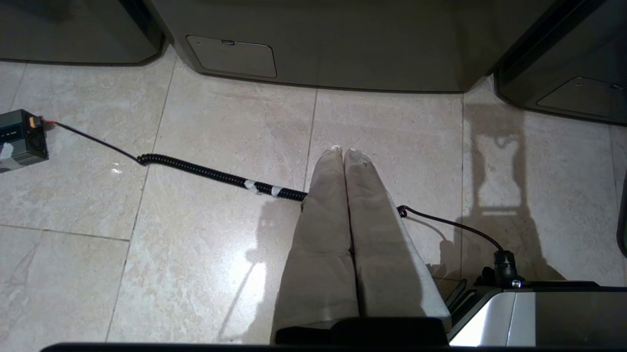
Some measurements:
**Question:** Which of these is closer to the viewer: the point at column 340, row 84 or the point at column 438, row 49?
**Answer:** The point at column 438, row 49

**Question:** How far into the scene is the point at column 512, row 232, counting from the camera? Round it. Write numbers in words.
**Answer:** Twenty-six inches

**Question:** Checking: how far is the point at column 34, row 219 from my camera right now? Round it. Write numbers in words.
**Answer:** Twenty-six inches

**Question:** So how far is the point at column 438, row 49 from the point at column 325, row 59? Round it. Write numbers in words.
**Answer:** Eight inches

